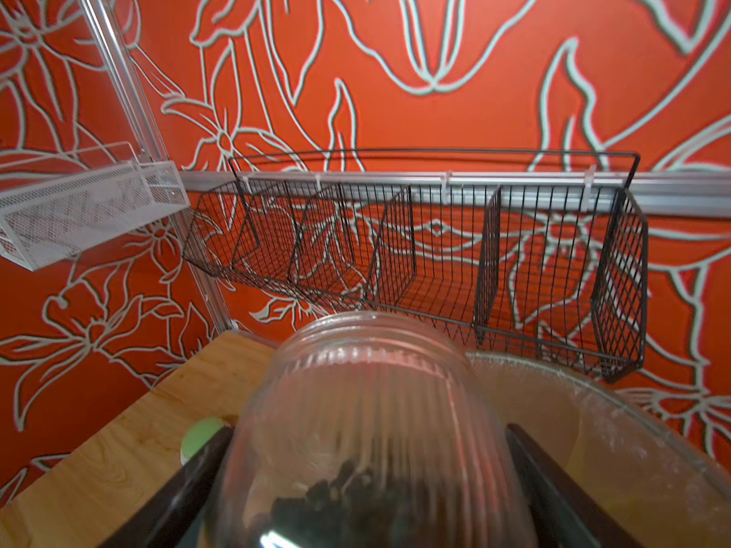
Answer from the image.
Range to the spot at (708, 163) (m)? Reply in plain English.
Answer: The depth of the spot at (708, 163) is 0.266 m.
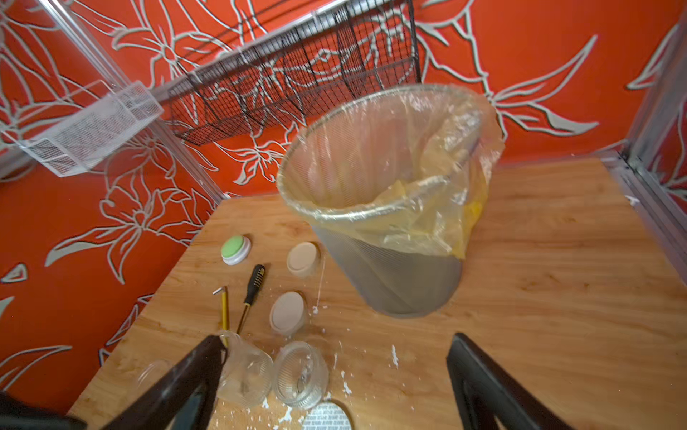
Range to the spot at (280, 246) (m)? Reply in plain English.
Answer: The depth of the spot at (280, 246) is 0.670 m.
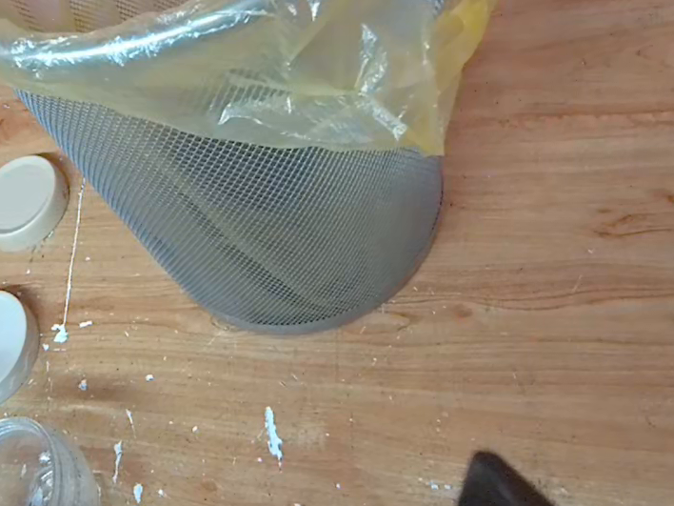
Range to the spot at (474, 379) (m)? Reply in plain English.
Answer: The depth of the spot at (474, 379) is 0.426 m.
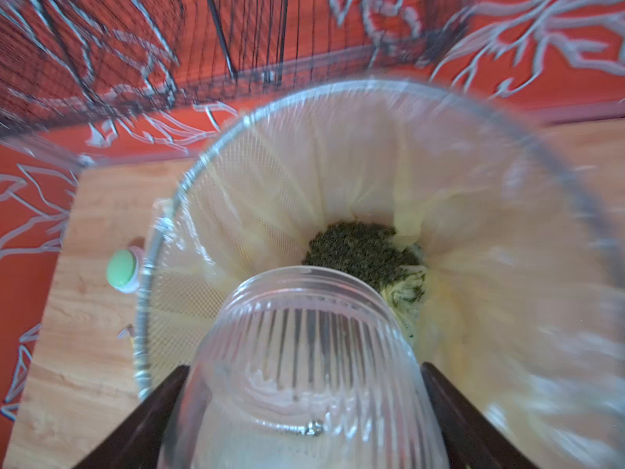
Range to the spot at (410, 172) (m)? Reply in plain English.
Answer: The depth of the spot at (410, 172) is 0.194 m.
